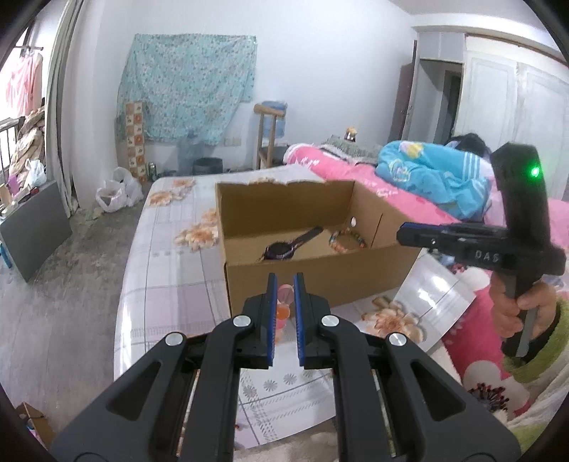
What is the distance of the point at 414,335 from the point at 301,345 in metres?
0.290

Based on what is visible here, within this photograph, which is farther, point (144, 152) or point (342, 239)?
point (144, 152)

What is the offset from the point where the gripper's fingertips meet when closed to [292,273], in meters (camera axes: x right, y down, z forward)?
(0.006, 0.014, 0.094)

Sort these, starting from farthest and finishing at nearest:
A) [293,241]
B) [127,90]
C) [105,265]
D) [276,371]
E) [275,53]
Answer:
[275,53]
[127,90]
[105,265]
[293,241]
[276,371]

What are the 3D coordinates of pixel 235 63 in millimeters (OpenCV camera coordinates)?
(-483, -1543, 1608)

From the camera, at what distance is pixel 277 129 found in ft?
6.500

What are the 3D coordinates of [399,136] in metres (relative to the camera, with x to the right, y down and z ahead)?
(1.453, -1.157, 2.359)

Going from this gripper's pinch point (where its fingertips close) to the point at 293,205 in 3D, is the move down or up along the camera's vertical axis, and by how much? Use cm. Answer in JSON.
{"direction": "up", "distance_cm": 7.8}

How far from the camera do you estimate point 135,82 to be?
1316 mm

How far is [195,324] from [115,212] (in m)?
1.551

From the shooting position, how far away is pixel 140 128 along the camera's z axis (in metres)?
1.464

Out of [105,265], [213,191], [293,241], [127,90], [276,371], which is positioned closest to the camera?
[276,371]

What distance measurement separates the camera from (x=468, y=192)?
0.570m

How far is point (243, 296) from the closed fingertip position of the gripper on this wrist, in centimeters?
11.6

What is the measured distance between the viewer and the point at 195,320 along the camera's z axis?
25.5 centimetres

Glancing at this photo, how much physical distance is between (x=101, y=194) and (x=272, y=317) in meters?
1.782

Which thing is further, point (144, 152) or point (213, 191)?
point (144, 152)

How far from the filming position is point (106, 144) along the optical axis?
128.0cm

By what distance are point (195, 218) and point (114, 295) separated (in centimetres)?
69.2

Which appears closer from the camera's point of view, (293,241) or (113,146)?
(293,241)

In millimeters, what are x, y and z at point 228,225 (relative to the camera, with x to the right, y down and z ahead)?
(-111, -3, 412)

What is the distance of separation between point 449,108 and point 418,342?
13.581ft

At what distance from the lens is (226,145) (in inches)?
80.33

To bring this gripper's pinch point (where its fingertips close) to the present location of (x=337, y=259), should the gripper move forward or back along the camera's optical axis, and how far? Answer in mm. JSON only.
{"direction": "forward", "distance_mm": 104}

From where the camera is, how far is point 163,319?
242 mm

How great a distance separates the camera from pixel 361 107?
227.3 cm

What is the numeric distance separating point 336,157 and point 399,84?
248.7 cm
